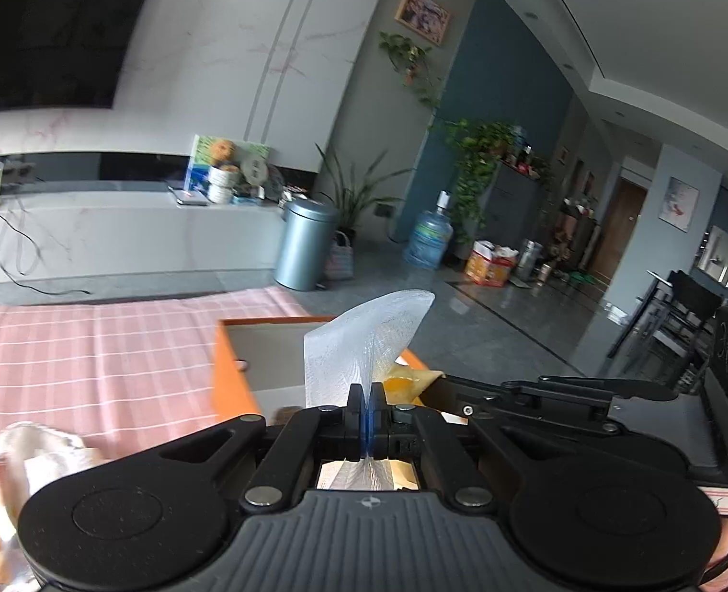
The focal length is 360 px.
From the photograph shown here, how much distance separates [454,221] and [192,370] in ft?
8.433

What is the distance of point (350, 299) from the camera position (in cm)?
176.1

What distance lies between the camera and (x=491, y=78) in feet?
7.646

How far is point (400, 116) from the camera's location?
209.3cm

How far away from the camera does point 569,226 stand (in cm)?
448.2

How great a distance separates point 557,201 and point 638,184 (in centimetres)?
187.5

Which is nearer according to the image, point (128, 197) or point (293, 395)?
point (293, 395)

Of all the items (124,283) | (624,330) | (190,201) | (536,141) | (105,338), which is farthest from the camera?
(536,141)

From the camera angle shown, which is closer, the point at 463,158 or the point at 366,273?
the point at 366,273

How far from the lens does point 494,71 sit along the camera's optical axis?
2.306 metres

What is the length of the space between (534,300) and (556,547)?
3.132 meters

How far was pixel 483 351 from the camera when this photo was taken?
5.560ft

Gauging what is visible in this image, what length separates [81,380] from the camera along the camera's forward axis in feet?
1.095

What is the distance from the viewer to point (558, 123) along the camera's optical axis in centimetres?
321.3

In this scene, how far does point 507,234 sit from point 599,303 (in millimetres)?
1986

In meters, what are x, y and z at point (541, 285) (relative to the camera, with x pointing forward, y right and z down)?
(3.473, 1.874, -0.117)

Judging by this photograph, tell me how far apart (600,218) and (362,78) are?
193.70 inches

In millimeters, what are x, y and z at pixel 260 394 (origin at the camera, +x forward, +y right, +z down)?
(434, -132, 125)

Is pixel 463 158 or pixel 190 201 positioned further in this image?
pixel 463 158

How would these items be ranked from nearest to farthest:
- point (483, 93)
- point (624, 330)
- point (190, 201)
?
point (190, 201) < point (624, 330) < point (483, 93)

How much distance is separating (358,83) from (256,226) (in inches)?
40.63

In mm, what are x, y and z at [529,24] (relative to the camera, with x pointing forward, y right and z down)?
(2197, 1420, -2388)

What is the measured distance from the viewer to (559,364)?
72.41 inches
